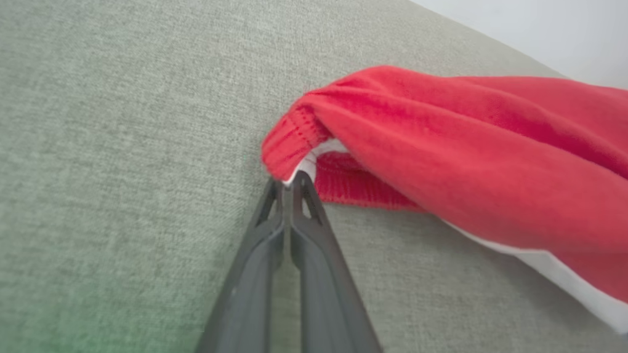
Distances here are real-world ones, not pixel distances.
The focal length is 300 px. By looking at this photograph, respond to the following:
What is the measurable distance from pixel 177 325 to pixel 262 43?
0.430ft

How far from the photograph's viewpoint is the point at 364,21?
216 mm

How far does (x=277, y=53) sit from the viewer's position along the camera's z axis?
0.494 ft

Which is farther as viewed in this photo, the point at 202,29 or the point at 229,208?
the point at 202,29

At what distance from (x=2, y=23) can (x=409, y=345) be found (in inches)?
7.42

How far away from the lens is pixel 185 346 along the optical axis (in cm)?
7.8

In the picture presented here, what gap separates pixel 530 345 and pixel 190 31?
0.665 ft

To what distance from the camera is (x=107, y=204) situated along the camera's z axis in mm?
84

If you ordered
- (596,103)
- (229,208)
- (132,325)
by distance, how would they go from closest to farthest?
(132,325) → (229,208) → (596,103)

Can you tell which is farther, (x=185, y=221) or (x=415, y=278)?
(x=415, y=278)

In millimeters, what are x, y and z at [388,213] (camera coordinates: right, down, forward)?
(31, 15, 129)

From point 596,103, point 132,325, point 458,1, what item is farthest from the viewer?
point 458,1

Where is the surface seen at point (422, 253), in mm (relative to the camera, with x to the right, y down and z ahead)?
(44, 32, 127)

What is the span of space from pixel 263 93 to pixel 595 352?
0.197 meters

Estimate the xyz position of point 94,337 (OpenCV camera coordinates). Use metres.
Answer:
(-0.056, 0.041, 0.070)

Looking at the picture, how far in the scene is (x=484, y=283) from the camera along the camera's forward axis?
0.134 meters

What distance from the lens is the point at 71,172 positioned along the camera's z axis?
0.083 m

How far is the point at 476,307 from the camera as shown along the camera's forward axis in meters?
0.127

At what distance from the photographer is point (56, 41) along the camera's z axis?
10.1cm

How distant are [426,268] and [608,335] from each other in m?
0.117

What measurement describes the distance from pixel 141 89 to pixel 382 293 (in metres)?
0.117

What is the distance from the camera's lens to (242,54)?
14.0cm

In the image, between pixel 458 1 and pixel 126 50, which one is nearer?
pixel 126 50
